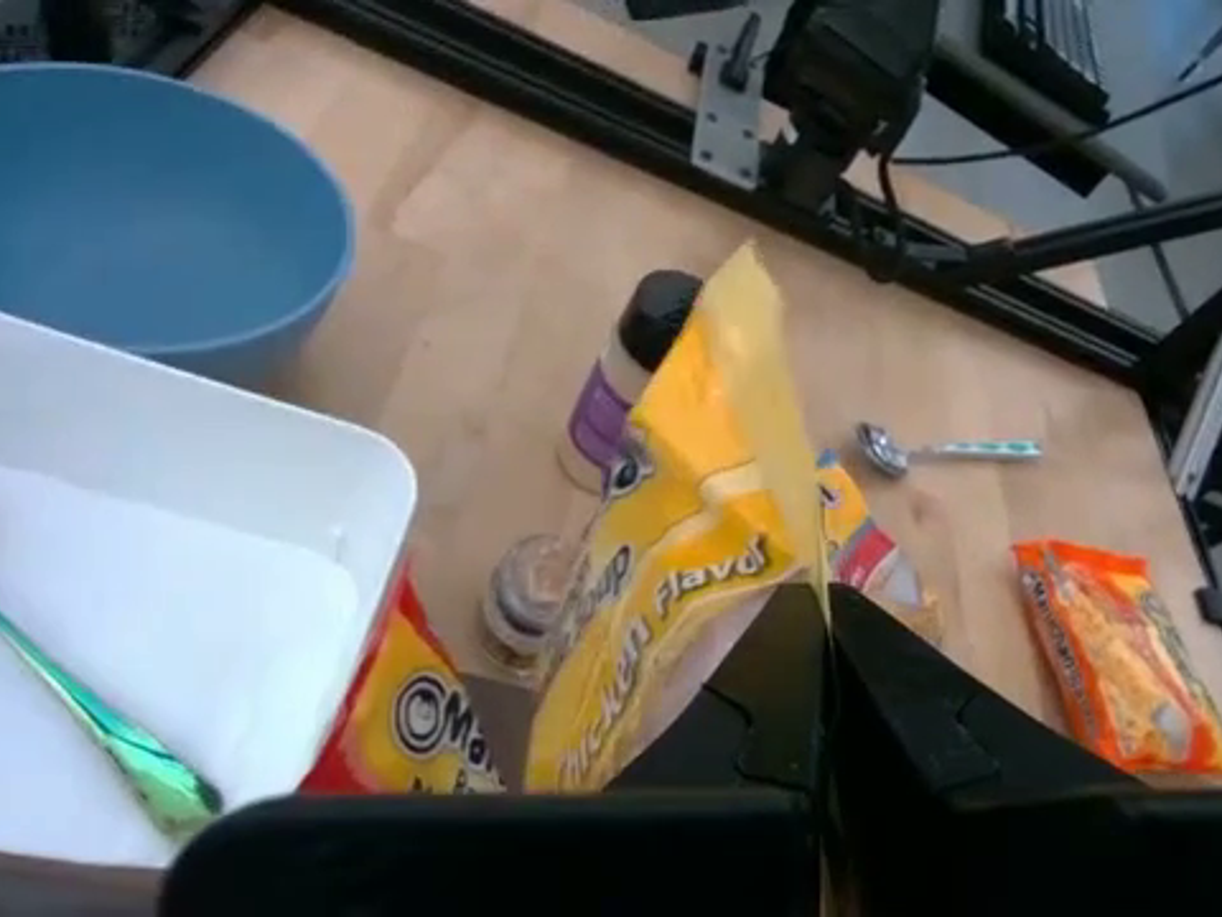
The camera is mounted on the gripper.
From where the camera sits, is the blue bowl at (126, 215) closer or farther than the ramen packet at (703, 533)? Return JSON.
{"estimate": "farther"}
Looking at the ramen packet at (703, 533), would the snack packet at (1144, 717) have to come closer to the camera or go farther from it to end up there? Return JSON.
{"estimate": "closer"}
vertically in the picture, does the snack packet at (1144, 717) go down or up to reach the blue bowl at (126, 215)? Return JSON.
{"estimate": "up"}
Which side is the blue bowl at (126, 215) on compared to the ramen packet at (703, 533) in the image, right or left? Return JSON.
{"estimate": "left"}
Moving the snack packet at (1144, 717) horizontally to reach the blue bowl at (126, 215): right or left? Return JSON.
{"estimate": "left"}
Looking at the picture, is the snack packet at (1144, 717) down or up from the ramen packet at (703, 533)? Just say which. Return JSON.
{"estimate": "down"}
